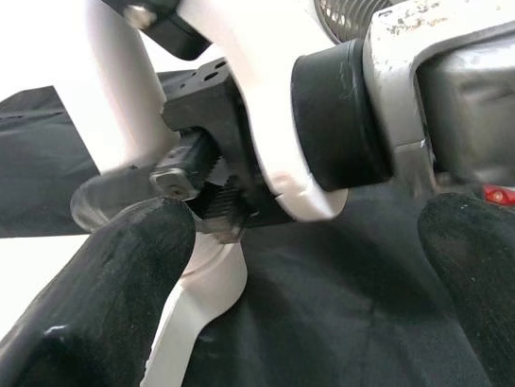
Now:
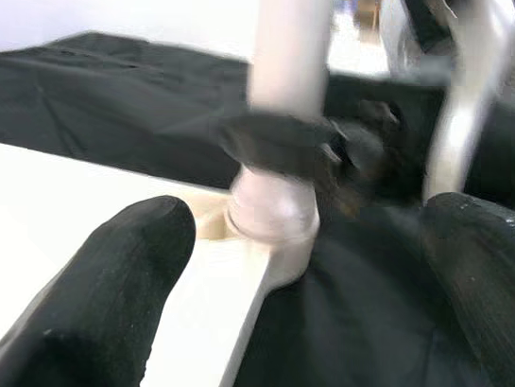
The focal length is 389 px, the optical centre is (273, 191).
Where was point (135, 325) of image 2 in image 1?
on the gripper
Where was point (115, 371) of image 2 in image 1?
on the gripper
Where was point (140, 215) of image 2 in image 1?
on the gripper
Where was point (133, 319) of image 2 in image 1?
on the gripper
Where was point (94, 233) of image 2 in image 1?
on the gripper
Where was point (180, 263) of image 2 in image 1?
on the gripper
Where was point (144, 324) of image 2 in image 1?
on the gripper
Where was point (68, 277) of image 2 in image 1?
on the gripper
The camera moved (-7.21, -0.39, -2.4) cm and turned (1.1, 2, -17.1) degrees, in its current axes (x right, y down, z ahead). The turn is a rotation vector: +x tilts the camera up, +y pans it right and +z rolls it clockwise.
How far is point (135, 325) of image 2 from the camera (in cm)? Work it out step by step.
In image 1: it moves with the camera, so can't triangulate
Estimated depth: about 6.7 cm
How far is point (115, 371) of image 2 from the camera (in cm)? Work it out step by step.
In image 1: it moves with the camera, so can't triangulate
Estimated depth: about 6.2 cm
